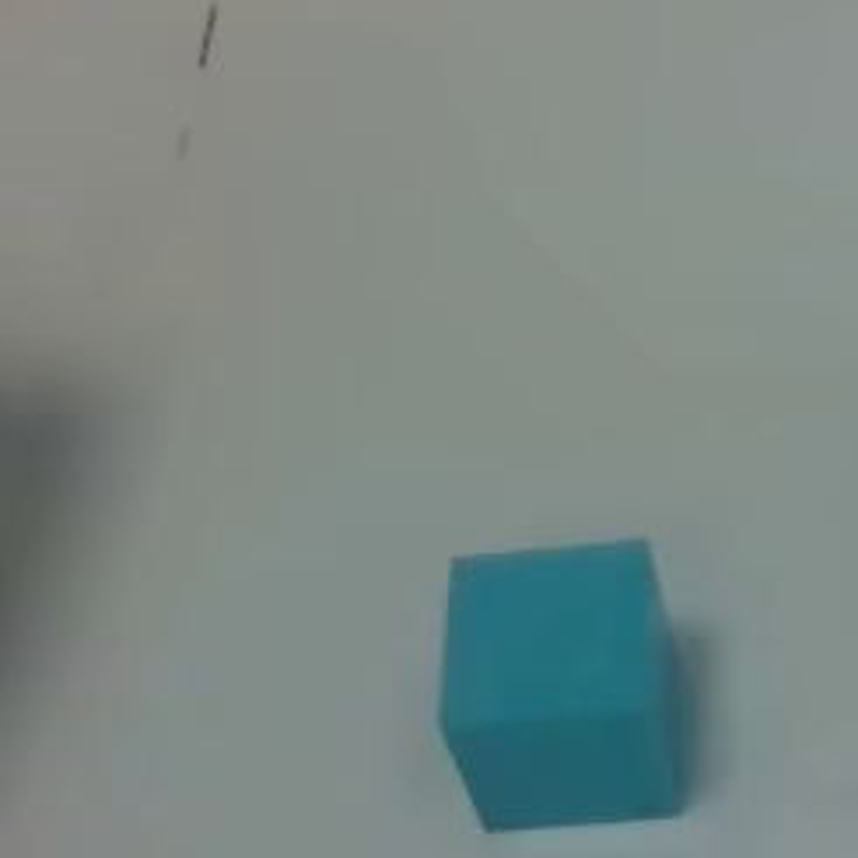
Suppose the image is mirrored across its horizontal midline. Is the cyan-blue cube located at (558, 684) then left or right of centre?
right
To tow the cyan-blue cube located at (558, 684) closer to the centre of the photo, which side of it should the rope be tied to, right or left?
left
